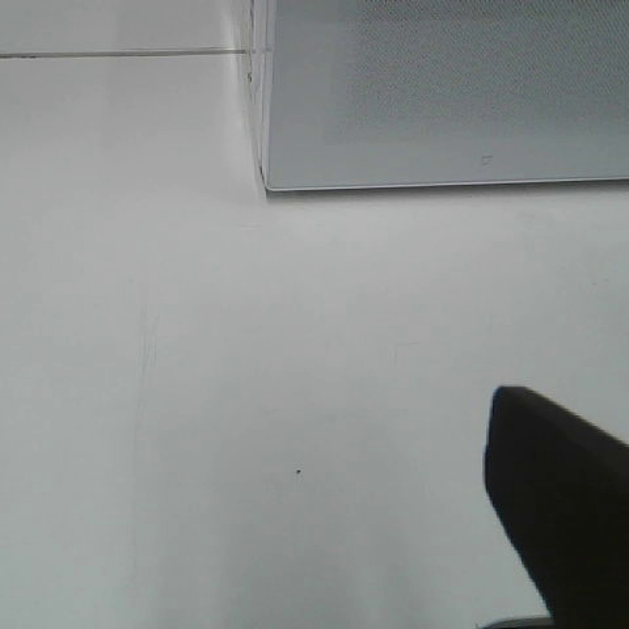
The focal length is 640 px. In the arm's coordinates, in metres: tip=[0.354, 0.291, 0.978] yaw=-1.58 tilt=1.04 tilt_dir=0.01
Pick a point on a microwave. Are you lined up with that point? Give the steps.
Microwave: pixel (376, 92)
Going straight down, the gripper lands: below the image
Offset right in the image ≈ 0.098 m
Offset up in the image ≈ 0.352 m
Image right, in the arm's axes = (cos(yaw), sin(yaw)) = (cos(-1.58), sin(-1.58)) = (-0.009, -1.000)
Image up, in the arm's axes = (-sin(yaw), cos(yaw)) = (1.000, -0.009)
Move = offset right * image right + offset up * image up = 0.098 * (-0.009, -1.000) + 0.352 * (1.000, -0.009) = (0.351, -0.101) m
Target = tip + move = (0.354, 0.291) + (0.351, -0.101) = (0.705, 0.190) m
Distance to move = sqrt(0.351^2 + (-0.101)^2) = 0.365 m
Lined up (within 0.02 m)? 0.365 >= 0.02, so no
